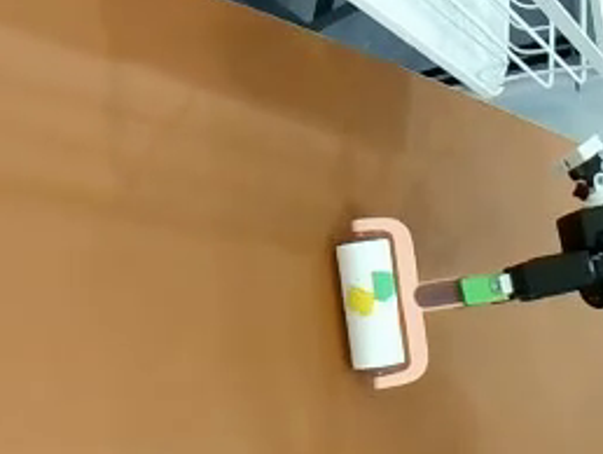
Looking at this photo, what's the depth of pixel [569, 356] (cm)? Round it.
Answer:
About 103 centimeters
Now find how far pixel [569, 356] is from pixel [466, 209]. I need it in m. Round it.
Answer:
About 0.29 meters
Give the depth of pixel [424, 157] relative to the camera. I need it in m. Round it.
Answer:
About 0.82 meters
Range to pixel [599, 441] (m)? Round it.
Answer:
About 1.08 meters
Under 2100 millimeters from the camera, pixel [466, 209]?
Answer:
Yes
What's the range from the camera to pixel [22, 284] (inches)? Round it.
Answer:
About 18 inches
